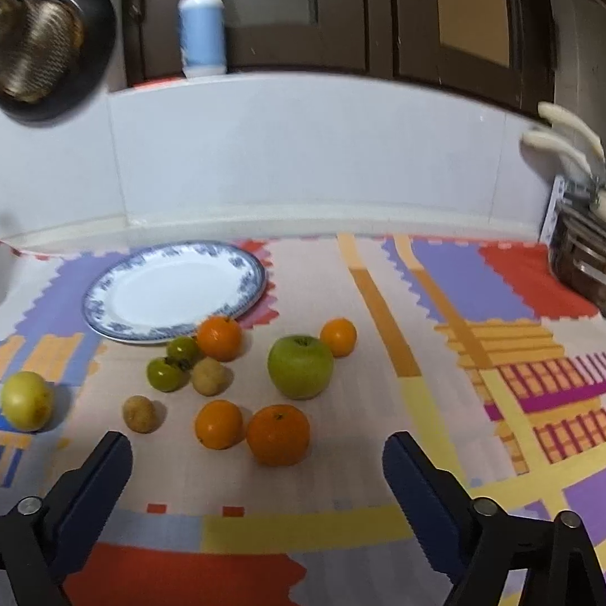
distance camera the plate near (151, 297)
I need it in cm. Maybe 38.6 centimeters.
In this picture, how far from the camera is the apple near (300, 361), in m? Roughly 0.242 meters.
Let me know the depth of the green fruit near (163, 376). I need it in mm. 264 millimeters, roughly.
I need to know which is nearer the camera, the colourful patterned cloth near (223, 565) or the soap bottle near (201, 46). The colourful patterned cloth.
